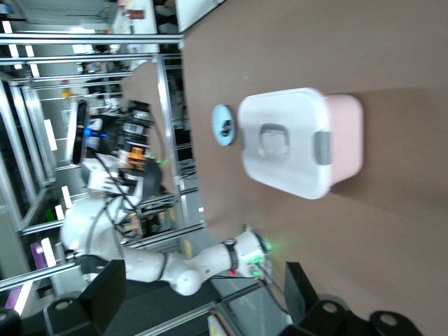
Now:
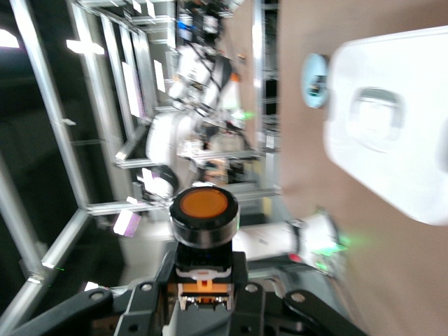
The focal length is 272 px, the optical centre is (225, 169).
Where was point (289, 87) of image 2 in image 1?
[201, 132]
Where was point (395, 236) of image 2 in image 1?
[303, 226]
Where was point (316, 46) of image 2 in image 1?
[220, 99]
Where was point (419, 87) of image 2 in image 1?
[294, 120]
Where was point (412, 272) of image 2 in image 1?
[318, 248]
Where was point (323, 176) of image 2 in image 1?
[243, 199]
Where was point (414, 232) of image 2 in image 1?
[313, 219]
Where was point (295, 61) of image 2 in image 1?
[203, 111]
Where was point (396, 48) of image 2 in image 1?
[277, 99]
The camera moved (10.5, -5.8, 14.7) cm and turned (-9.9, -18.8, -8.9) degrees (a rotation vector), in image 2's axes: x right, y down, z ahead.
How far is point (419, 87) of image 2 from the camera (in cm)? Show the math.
In image 1: (294, 120)
Lens distortion: small
Without the rotation = (294, 120) rotated by (9.9, 18.8, 8.9) degrees = (421, 78)
Disparity in y = 78 - 87 = -9 px, too small to triangulate
Estimated depth: about 33.6 cm
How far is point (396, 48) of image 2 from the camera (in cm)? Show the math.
In image 1: (277, 99)
Lens distortion: small
Without the rotation = (277, 99) rotated by (9.9, 18.8, 8.9) degrees = (404, 50)
Disparity in x = 404 - 396 = 8 px, too small to triangulate
Estimated depth: about 36.9 cm
